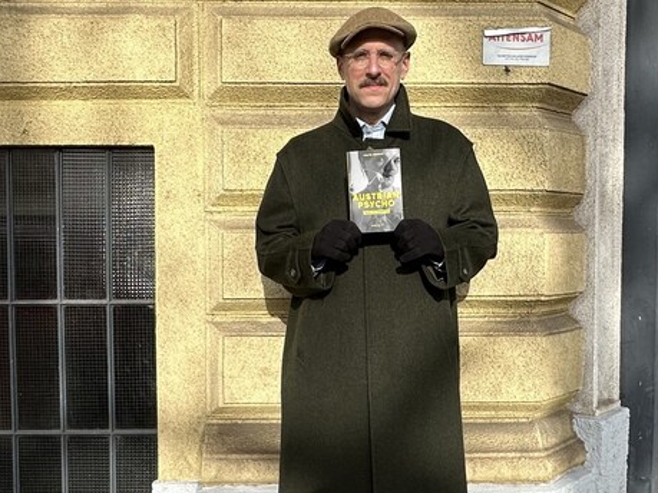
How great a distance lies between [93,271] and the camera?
127 inches

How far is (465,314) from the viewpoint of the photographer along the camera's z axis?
122 inches

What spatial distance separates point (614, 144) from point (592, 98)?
221mm

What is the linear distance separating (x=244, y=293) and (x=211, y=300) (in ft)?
0.47

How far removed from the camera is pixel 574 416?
10.6 ft

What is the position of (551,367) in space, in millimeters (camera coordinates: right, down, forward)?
(917, 500, 3078)

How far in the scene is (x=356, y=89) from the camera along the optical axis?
233 cm

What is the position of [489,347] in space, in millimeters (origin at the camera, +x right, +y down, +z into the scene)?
(657, 413, 3061)

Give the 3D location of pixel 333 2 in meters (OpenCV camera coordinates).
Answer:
(0.02, -0.98, 3.08)

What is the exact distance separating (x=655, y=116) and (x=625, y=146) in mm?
177

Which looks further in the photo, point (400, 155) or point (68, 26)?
point (68, 26)

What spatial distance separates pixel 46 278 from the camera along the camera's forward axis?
3.23 m

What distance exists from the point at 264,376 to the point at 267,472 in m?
0.38

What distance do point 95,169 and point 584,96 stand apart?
6.86 ft

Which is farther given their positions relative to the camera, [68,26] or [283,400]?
[68,26]

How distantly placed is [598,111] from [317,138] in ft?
4.82

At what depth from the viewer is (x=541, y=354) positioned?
10.0 feet

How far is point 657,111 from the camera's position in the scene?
3.31 metres

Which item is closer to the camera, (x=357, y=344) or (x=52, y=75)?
(x=357, y=344)

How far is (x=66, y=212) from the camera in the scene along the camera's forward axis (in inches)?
127

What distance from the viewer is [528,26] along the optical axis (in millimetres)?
3021
